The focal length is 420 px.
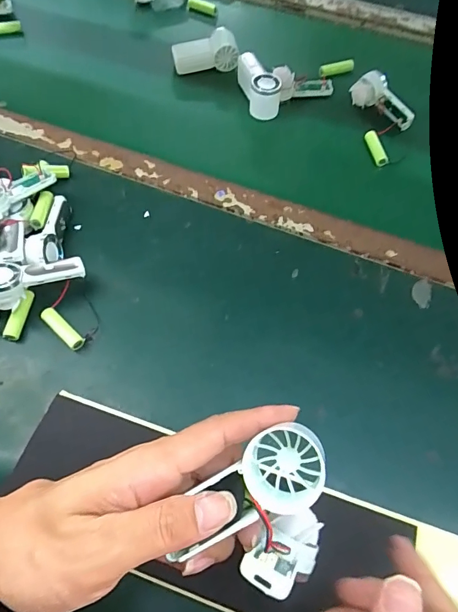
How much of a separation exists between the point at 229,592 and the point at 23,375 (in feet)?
0.85

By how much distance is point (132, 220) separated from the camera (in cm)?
48.5

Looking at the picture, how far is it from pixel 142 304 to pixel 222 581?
0.822ft

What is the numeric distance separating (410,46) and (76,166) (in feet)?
1.66

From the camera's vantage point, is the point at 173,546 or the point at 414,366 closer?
the point at 173,546

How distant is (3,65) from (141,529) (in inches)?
30.11

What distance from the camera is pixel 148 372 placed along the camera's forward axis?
0.40 m

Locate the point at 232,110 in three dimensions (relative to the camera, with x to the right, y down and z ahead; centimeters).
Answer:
(0.4, -27.5, 59.2)

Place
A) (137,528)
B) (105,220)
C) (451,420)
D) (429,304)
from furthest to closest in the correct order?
(105,220) > (429,304) > (451,420) > (137,528)

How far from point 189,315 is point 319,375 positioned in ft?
0.46

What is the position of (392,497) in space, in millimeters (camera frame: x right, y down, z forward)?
(137, 160, 352)

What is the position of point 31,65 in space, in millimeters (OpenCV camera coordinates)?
(-314, -380, 666)

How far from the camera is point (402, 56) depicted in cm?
59.5

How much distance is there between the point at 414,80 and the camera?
56.7cm

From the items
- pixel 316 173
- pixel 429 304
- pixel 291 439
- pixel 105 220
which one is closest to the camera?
pixel 291 439

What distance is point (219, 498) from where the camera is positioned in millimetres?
210

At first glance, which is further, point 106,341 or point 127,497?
point 106,341

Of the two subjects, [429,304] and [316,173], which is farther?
[316,173]

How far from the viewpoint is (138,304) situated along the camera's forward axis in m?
0.43

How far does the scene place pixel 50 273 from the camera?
40.8 centimetres

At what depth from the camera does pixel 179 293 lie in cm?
43.2

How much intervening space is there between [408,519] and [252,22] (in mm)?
721

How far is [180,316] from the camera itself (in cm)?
42.2
